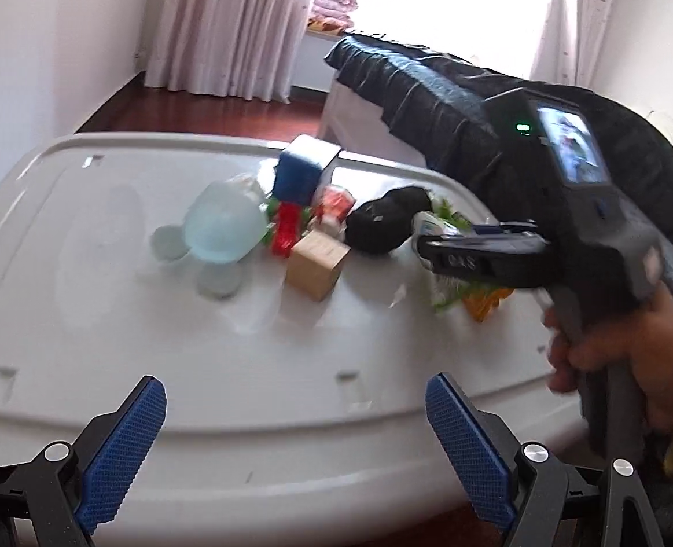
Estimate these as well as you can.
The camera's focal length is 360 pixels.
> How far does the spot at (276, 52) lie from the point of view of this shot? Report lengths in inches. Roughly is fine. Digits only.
63
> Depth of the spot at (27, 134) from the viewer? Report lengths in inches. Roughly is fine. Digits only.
22
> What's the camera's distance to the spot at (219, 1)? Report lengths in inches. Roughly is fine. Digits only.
52
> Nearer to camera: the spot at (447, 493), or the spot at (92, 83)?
spot at (447, 493)
